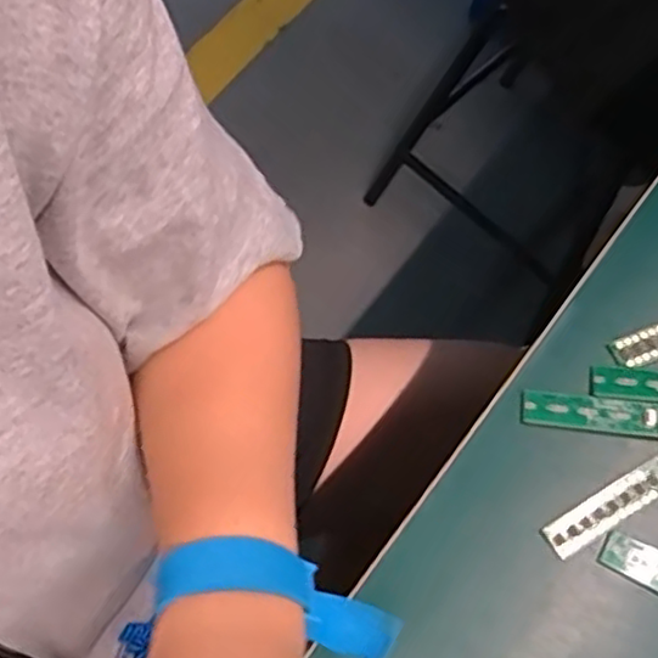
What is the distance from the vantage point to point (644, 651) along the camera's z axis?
0.349 metres

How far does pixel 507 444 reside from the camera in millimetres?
389

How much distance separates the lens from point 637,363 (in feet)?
1.342

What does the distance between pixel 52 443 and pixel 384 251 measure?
3.533ft

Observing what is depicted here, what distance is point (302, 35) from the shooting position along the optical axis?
1.467 metres

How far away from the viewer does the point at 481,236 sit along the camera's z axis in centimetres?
114.8

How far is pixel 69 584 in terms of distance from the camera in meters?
0.318

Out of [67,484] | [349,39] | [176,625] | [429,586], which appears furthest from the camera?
[349,39]

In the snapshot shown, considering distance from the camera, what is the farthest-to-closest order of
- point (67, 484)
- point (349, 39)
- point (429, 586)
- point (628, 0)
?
point (349, 39)
point (628, 0)
point (429, 586)
point (67, 484)

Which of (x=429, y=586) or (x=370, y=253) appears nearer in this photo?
(x=429, y=586)

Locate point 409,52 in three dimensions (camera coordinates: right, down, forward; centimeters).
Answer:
(13.5, -47.3, 142.3)

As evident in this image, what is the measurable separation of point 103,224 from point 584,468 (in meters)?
0.252

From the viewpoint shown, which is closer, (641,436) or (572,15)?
(641,436)

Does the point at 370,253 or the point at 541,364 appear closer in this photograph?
the point at 541,364

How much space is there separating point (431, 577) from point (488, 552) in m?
0.030

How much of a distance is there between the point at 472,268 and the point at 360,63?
0.481 m

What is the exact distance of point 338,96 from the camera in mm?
1367

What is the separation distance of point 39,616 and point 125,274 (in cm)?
15.6

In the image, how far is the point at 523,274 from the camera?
113.1cm

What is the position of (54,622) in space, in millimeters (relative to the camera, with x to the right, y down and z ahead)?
(-125, 133, 331)

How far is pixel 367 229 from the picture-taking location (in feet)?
4.289

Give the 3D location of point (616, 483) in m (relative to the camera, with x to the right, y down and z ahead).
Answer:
(0.136, 0.074, 0.375)

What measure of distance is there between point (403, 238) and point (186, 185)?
0.990 m
